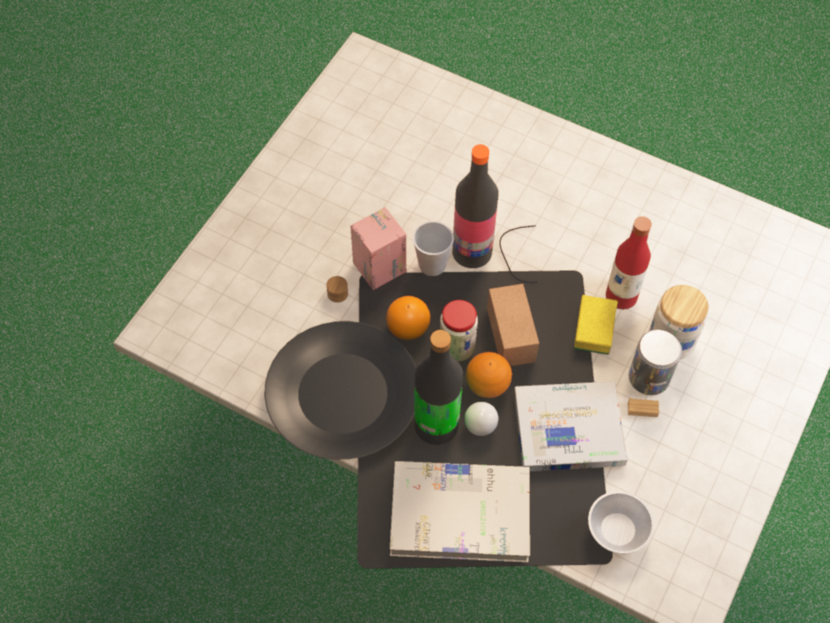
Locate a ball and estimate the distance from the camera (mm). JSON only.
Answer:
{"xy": [481, 418], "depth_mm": 2014}

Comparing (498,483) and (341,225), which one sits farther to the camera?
(341,225)

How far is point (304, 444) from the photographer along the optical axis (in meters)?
2.026

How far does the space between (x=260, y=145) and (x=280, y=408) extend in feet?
4.670

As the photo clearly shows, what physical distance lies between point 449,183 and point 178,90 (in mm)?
1376

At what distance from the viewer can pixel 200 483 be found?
2.816 m

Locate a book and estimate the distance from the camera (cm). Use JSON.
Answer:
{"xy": [460, 512], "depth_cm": 195.3}

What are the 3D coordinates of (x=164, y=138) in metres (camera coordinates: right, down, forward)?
(-0.697, -0.481, 3.339)

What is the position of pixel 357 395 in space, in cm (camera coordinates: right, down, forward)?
(-10.1, 14.6, 209.0)

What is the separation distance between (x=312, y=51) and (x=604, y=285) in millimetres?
1610

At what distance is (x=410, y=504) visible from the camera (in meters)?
1.960

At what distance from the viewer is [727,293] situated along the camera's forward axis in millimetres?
2209

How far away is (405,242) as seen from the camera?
2.142 metres

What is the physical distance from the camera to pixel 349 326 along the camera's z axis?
214.2cm

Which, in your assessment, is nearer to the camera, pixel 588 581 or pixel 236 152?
pixel 588 581

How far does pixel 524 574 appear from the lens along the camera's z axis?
270.9 cm

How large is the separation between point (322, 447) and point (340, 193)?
542mm

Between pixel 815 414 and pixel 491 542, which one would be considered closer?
pixel 491 542

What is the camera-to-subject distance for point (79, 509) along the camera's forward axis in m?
2.782
